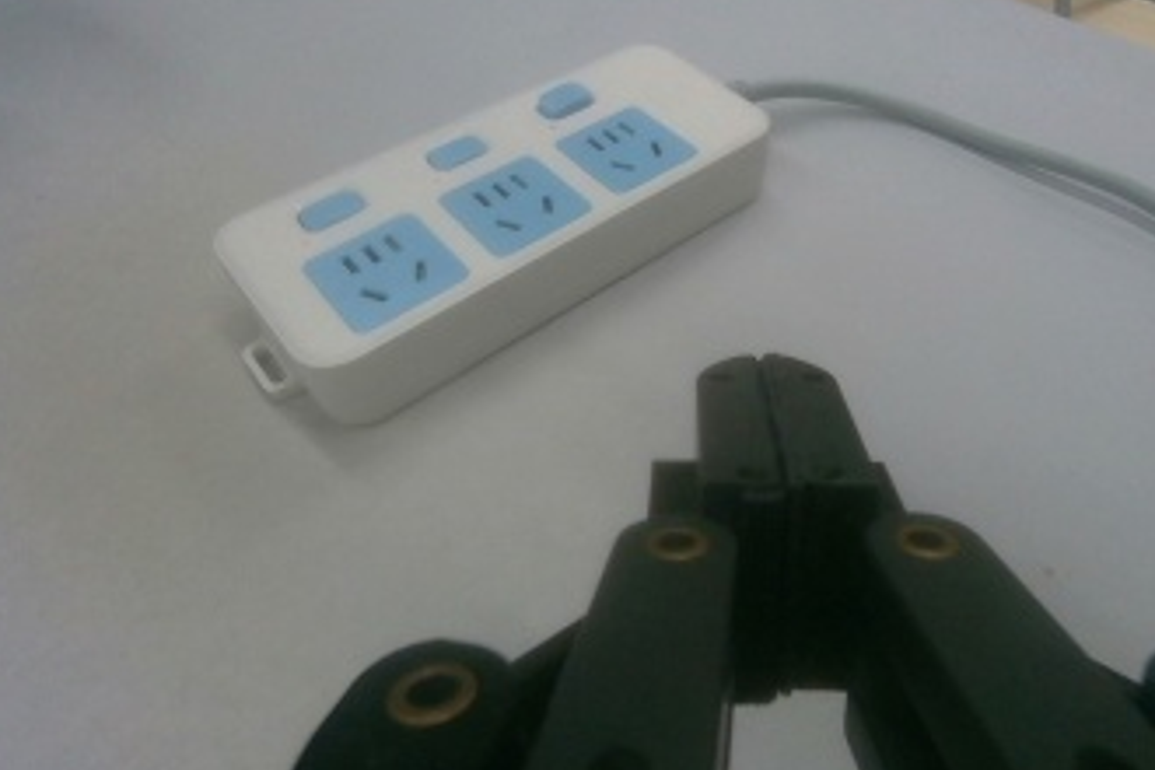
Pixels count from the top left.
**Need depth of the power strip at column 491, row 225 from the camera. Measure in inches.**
Its depth is about 8.7 in.

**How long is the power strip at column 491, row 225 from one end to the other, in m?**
Roughly 0.178 m.

